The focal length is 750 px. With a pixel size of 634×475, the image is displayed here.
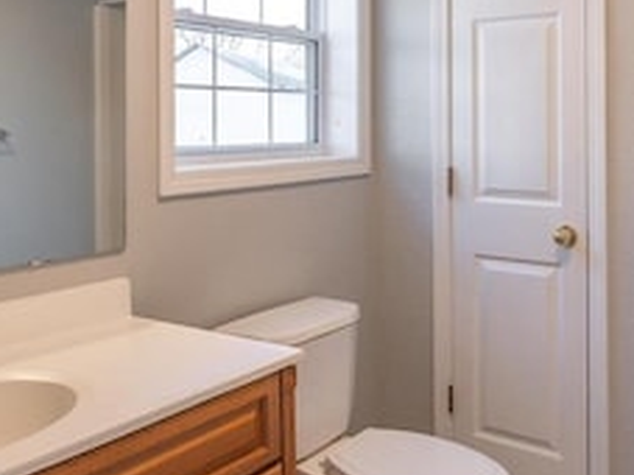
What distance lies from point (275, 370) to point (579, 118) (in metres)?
1.28

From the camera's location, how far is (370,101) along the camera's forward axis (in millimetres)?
2594

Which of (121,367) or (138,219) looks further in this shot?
(138,219)

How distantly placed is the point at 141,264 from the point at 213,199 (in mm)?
295

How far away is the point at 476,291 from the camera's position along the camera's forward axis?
252 centimetres

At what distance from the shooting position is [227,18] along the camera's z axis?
221 centimetres

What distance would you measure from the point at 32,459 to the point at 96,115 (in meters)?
0.85

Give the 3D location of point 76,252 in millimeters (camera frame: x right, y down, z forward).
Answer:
(-538, 26, 1675)

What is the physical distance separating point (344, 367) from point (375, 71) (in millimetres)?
1039

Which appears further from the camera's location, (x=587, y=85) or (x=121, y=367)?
(x=587, y=85)

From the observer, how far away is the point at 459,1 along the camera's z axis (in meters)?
2.40

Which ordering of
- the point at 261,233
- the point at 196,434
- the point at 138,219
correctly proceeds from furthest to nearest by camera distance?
the point at 261,233 > the point at 138,219 > the point at 196,434

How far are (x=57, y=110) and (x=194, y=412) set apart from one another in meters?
0.73

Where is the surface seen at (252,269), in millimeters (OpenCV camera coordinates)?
(-188, 80, 2173)

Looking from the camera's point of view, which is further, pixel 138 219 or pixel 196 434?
pixel 138 219

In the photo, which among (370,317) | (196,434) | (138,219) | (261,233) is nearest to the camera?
(196,434)

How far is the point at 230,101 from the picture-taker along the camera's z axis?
2267 mm

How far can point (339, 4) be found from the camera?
2527 mm

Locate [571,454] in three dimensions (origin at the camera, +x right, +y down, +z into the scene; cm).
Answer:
(77, 64, 242)

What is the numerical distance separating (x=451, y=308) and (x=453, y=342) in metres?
0.11

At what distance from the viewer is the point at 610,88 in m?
2.18

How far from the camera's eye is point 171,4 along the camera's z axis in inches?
71.7

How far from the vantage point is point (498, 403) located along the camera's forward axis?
2.53 m
